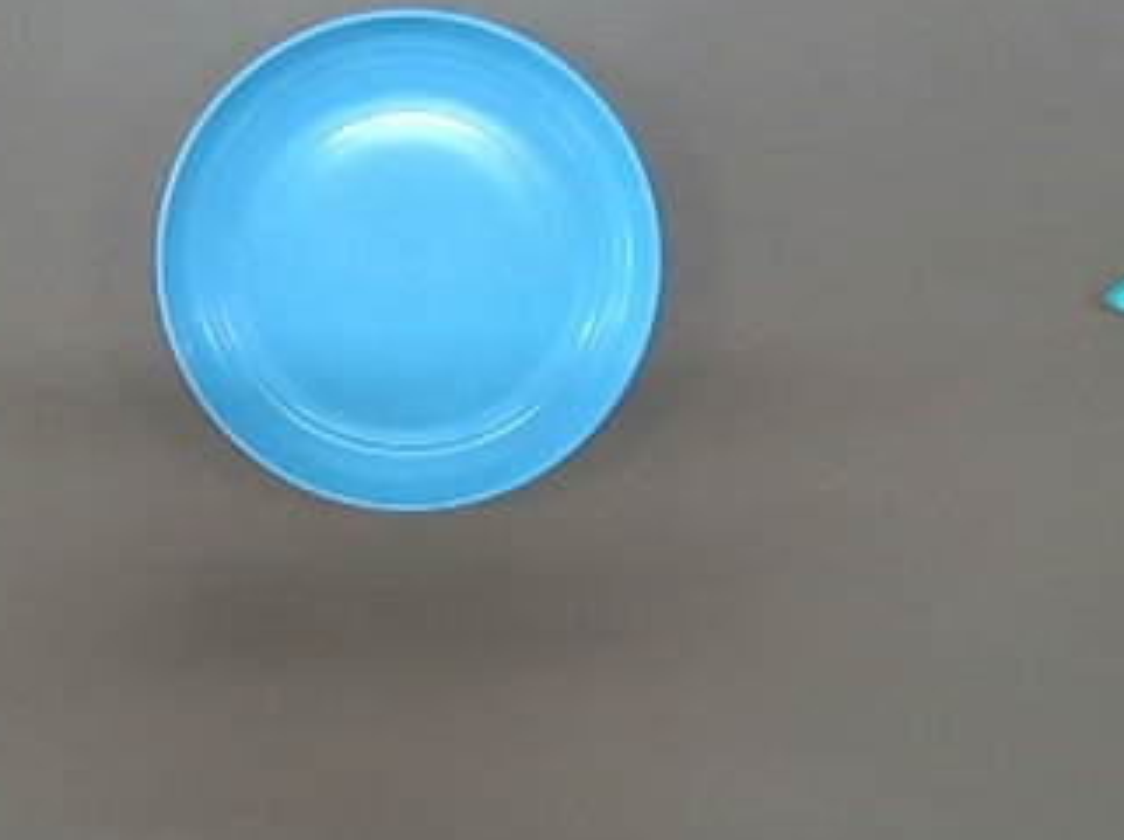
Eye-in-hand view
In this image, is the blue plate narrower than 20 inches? Yes
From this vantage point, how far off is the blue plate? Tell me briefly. Close to 21.7 inches.
